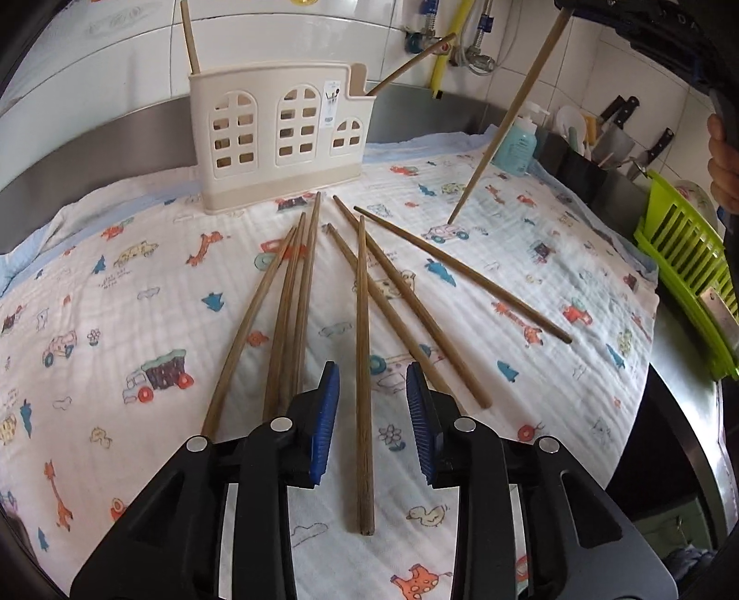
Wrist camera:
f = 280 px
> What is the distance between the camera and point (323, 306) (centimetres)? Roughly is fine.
19 cm
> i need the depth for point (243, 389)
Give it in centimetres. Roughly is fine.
14 cm
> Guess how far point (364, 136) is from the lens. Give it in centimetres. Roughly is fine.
29 cm
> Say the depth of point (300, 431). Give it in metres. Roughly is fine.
0.08 m
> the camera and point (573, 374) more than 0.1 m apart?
yes
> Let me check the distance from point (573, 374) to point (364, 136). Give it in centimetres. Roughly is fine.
32 cm
